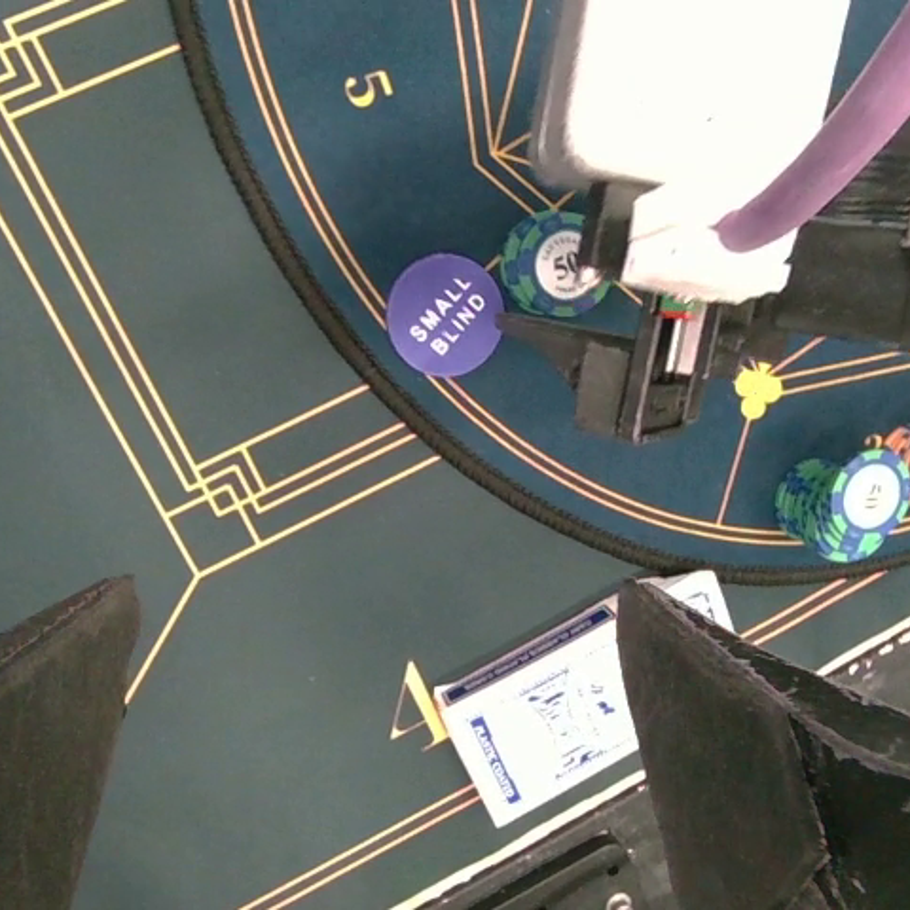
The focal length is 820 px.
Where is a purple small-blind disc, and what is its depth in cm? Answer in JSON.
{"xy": [444, 304], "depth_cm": 31.9}
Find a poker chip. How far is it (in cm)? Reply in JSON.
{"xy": [840, 501], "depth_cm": 33.8}
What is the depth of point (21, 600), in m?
0.313
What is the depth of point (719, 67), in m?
0.131
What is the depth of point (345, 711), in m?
0.355
